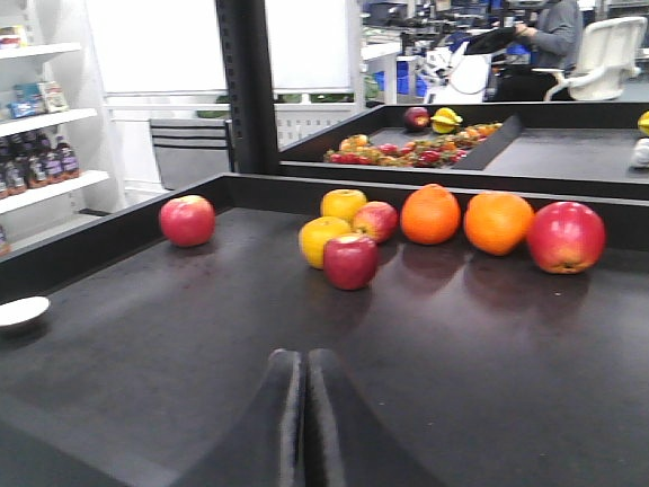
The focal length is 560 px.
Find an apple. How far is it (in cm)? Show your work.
Location: (567, 233)
Endpoints: (566, 202), (566, 273)
Apparent size = 273 - 202 = 71 px
True size ≈ 9.6 cm
Distance from the camera = focal length · true size / apparent size = 560 · 9.6 / 71 = 75.7 cm
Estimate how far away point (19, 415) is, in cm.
51.6
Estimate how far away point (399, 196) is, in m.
0.982
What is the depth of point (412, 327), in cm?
67.8
